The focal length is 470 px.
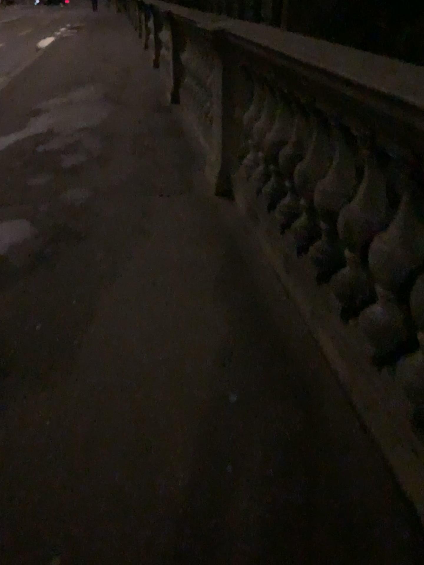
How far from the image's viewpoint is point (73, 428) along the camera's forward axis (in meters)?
1.63

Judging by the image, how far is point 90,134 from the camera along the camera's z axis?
4.93 m

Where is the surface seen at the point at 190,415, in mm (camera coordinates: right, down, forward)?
(-75, 490, 1671)

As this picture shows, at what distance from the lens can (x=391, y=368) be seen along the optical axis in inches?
57.2

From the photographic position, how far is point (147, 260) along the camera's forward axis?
2.63 m

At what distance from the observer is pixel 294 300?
7.32 feet

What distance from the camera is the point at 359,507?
1.36 meters

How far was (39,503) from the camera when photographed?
4.56ft

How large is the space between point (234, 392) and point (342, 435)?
1.33 ft

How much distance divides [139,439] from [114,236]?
1.58m

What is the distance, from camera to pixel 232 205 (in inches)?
130

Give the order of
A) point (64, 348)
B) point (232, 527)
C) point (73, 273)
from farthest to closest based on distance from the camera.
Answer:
point (73, 273) > point (64, 348) > point (232, 527)

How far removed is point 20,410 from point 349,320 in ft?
4.07

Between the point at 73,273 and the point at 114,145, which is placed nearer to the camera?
the point at 73,273

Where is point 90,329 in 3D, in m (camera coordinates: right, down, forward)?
(-0.54, 0.23, 2.11)

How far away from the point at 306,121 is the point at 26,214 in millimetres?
2035

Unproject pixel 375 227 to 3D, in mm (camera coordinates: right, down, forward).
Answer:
(574, -171, 1651)

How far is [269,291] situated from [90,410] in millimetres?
1055

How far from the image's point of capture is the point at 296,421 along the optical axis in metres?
1.64

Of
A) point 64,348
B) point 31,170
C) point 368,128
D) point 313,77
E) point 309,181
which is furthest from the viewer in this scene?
point 31,170

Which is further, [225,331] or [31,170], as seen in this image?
[31,170]

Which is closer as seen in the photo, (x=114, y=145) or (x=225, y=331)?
(x=225, y=331)

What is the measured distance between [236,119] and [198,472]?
2383 mm
